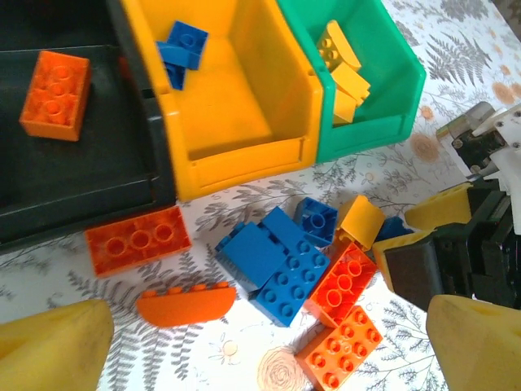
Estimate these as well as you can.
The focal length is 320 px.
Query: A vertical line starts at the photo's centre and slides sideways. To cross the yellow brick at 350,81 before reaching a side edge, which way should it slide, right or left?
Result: right
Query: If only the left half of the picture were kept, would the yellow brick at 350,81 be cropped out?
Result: yes
